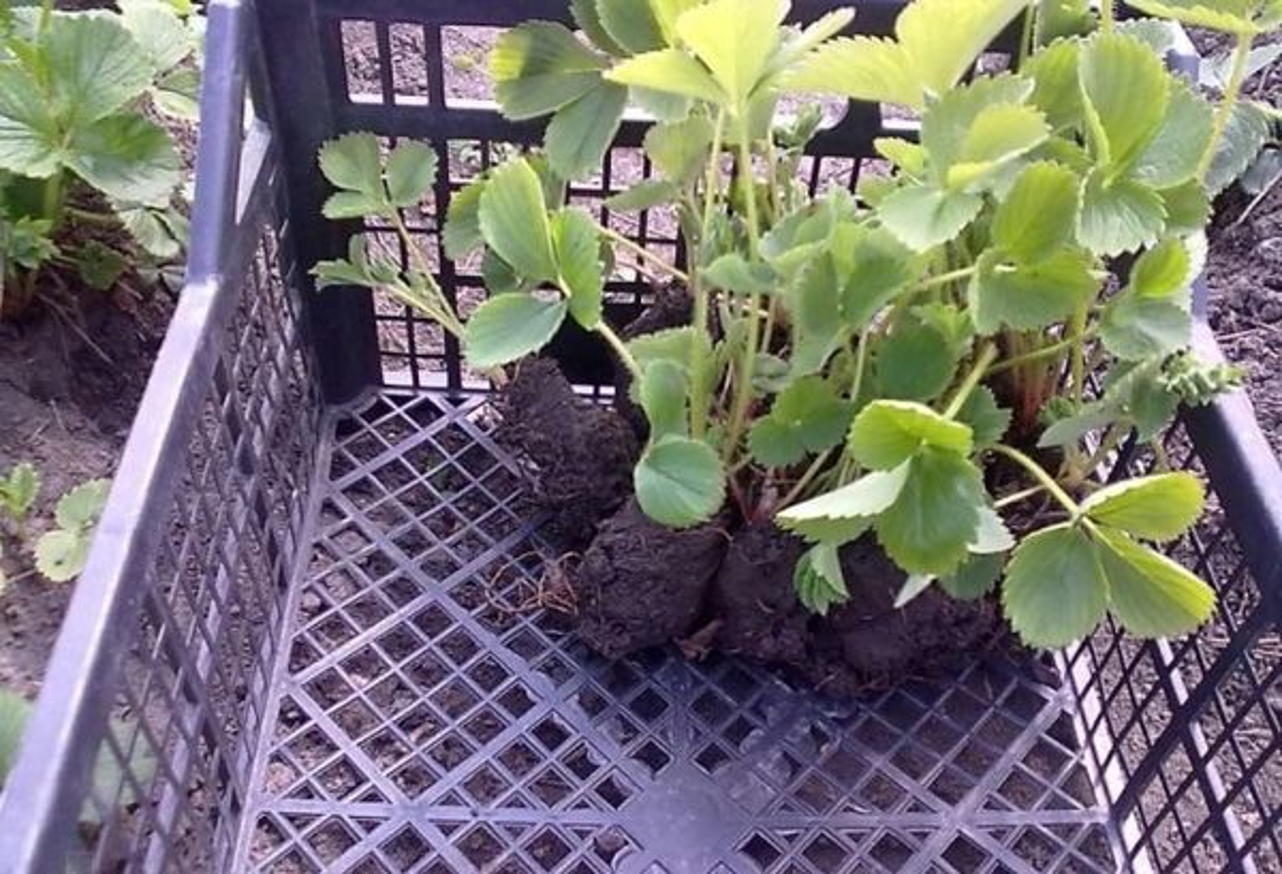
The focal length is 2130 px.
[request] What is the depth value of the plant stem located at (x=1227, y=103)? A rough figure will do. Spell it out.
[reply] Eight hundred fifty-six millimetres.
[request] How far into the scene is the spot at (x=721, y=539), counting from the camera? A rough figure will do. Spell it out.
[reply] Nine hundred fifty-five millimetres.
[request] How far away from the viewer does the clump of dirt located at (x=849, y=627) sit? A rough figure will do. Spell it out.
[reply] Nine hundred sixty-two millimetres.
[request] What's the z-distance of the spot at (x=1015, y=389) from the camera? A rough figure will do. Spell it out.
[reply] Nine hundred thirty-two millimetres.
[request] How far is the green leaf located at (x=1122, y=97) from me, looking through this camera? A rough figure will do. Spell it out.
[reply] Seven hundred ninety-one millimetres.
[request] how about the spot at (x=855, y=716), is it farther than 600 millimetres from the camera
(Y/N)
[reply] Y.
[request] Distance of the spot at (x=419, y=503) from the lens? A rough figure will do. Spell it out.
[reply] One thousand sixty-one millimetres.
